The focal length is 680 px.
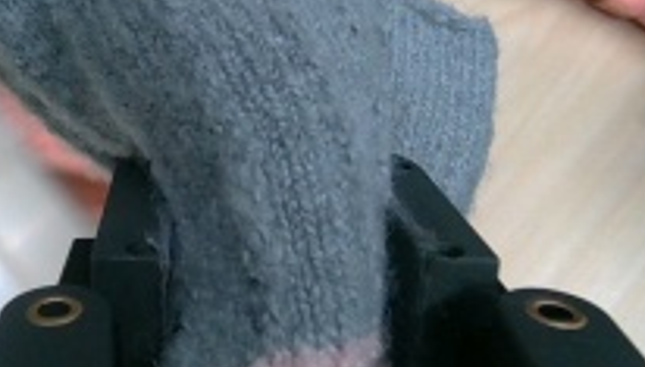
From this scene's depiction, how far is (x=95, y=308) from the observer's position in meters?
0.071

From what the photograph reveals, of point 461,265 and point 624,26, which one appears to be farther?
point 624,26

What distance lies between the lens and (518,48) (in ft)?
1.395

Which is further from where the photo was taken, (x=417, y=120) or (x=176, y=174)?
(x=417, y=120)

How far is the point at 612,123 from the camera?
42.1 cm

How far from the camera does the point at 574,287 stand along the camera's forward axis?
0.363m

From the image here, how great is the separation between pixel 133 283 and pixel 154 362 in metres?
0.011

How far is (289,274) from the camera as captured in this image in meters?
0.084

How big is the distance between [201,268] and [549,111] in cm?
35.8

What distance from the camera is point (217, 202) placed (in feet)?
0.280

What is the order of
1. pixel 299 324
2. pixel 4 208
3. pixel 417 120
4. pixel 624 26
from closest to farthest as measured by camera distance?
pixel 299 324, pixel 417 120, pixel 4 208, pixel 624 26

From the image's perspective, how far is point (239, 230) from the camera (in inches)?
3.33

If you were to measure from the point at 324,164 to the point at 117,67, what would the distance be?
30 mm

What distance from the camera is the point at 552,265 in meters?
0.365

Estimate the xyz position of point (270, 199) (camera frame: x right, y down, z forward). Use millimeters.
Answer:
(-7, 2, 85)

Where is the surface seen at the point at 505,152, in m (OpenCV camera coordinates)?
(0.096, -0.017, 0.387)

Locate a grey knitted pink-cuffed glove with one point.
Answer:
(245,48)

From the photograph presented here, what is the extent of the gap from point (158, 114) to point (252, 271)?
0.078 ft
